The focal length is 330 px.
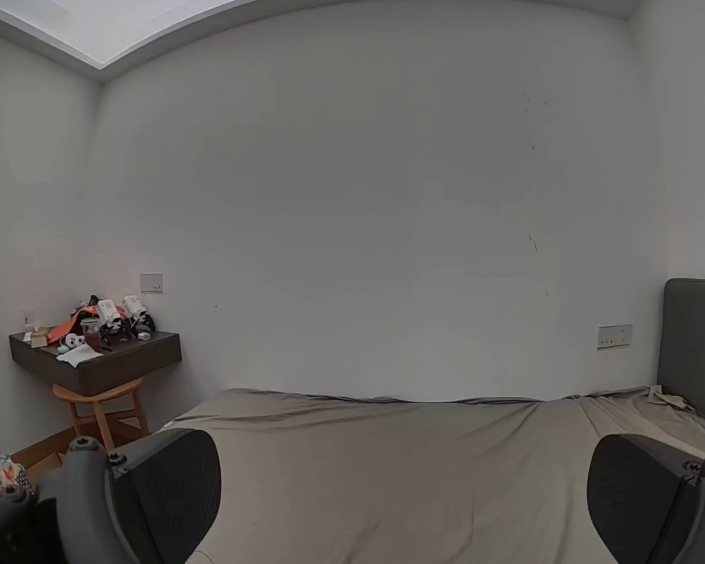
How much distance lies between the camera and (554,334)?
3.528ft

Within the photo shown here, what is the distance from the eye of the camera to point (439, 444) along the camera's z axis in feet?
2.90

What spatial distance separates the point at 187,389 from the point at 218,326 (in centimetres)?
44.9

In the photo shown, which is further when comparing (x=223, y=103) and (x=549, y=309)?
(x=223, y=103)

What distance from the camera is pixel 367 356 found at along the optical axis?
4.241 ft

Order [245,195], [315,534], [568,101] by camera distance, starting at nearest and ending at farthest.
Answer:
1. [315,534]
2. [568,101]
3. [245,195]

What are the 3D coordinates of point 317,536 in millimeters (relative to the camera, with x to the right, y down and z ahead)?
(-91, 510, 540)

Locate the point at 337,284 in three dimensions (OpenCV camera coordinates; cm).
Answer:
(-5.9, 0.9, 130.2)

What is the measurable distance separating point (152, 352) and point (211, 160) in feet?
2.94

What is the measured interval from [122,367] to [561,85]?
6.728 ft

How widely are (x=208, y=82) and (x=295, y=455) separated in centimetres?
169.4

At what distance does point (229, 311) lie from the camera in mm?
1460

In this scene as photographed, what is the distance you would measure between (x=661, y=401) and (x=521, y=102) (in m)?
1.33

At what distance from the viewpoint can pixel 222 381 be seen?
1520mm

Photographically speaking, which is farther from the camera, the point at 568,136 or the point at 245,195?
the point at 245,195

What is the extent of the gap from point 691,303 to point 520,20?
4.550 ft

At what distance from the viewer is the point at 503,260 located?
1115 millimetres

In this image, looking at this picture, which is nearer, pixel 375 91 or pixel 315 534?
pixel 315 534

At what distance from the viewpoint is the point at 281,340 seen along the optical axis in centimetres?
139.5

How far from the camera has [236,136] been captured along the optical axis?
4.540 ft

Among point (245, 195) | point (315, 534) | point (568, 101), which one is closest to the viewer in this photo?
point (315, 534)

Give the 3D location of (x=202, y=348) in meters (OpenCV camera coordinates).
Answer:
(-0.751, 0.326, 1.532)

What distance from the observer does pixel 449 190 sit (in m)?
1.15
